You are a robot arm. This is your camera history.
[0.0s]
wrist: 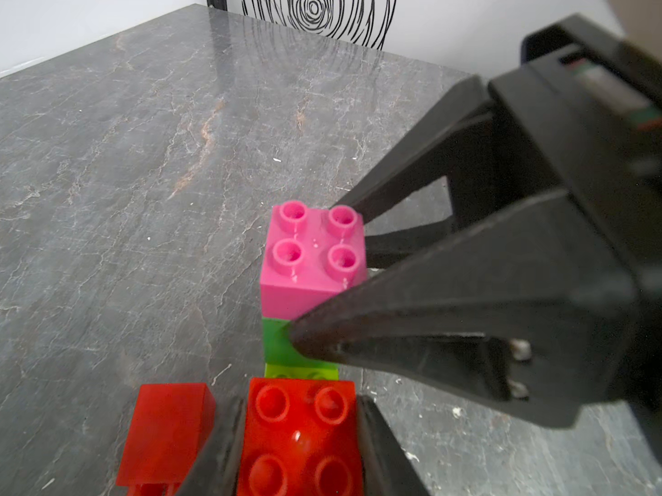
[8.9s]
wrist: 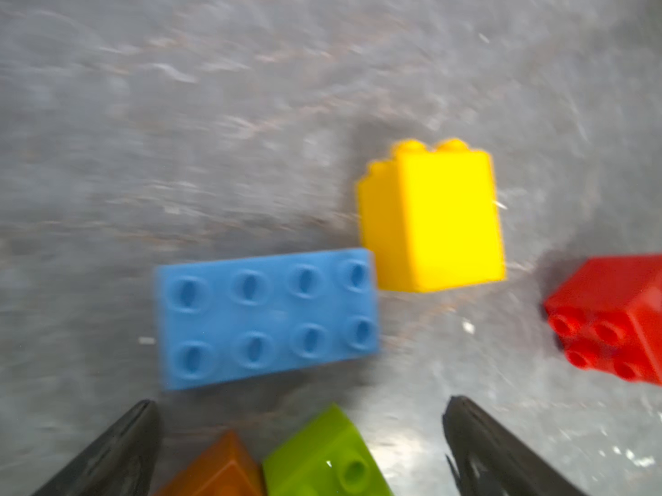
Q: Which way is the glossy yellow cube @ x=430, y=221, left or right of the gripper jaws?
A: right
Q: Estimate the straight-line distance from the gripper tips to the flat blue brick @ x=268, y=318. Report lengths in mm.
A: Looks like 35 mm.
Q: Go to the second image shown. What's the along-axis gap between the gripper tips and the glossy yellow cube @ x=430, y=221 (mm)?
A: Roughly 22 mm.
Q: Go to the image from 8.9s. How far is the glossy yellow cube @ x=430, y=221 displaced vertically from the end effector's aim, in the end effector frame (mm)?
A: 54 mm up in the tool frame.
